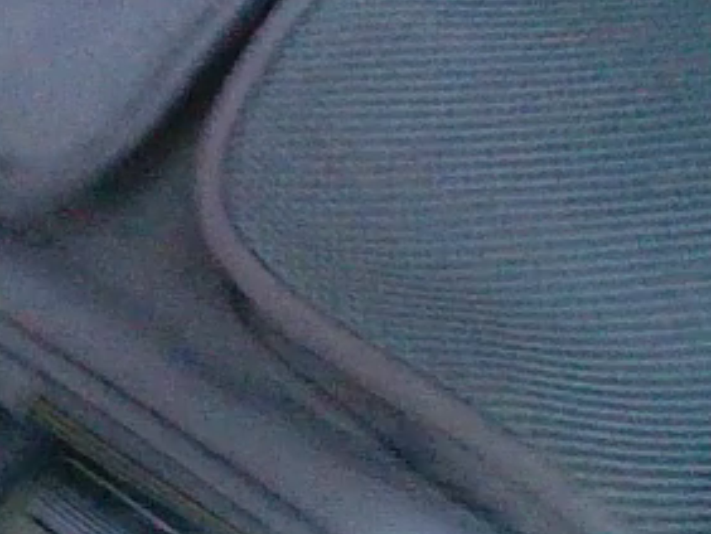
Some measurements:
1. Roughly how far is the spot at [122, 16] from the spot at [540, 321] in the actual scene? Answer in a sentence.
The distance of the spot at [122, 16] from the spot at [540, 321] is about 8.6 cm.
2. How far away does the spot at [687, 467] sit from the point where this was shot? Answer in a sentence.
The depth of the spot at [687, 467] is 16.1 cm.
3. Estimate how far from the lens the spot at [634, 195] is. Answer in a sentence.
The camera is separated from the spot at [634, 195] by 17.4 cm.
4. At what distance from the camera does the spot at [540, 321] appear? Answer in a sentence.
Seen from the camera, the spot at [540, 321] lies at a depth of 16.3 cm.
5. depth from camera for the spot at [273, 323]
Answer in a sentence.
The depth of the spot at [273, 323] is 15.9 cm.
